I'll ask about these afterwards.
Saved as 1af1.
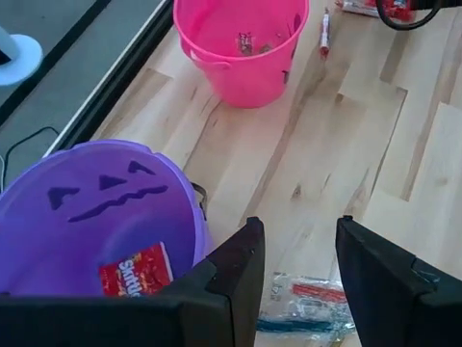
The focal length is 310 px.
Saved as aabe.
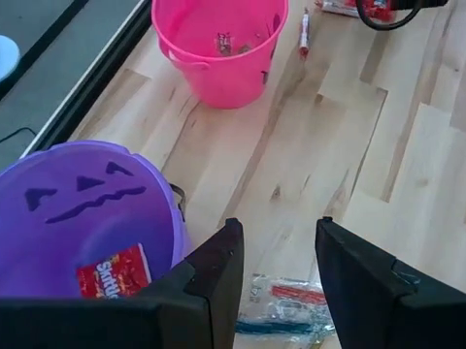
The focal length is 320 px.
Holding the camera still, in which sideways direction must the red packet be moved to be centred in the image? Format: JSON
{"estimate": "right"}

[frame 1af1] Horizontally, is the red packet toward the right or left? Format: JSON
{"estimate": "left"}

